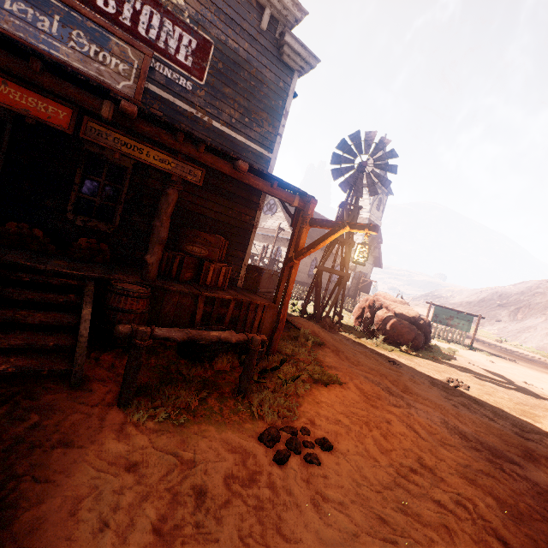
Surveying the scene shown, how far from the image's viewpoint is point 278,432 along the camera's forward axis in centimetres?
324

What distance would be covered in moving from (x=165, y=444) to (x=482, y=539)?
3144 mm

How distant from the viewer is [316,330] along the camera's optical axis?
8891 millimetres

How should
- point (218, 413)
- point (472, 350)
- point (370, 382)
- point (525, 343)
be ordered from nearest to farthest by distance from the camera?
1. point (218, 413)
2. point (370, 382)
3. point (472, 350)
4. point (525, 343)

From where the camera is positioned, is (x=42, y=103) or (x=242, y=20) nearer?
(x=42, y=103)

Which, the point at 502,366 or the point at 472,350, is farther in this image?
the point at 472,350

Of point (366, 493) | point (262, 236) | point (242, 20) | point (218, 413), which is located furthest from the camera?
point (262, 236)

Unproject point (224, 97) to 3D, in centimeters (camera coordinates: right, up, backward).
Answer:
(-128, 458, -710)

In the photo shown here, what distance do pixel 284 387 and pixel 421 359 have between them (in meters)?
8.19

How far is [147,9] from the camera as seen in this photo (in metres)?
5.86

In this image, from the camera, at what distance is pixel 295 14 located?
7.47 m

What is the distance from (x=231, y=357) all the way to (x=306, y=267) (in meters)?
25.4

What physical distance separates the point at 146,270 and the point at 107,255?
51.5 inches

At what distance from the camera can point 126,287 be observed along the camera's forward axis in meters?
4.39

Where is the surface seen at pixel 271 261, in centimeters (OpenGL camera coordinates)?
(-20, 113, -2505)

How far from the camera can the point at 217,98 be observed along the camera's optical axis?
22.9ft

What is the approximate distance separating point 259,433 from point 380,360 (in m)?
6.27

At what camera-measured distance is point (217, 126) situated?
711cm

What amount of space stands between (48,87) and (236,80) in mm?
4786

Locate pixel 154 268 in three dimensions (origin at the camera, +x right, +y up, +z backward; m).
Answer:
(-2.24, 0.10, -5.15)

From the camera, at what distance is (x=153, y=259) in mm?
5105

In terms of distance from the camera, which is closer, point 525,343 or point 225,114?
point 225,114

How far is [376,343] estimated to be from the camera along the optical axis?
10430 mm
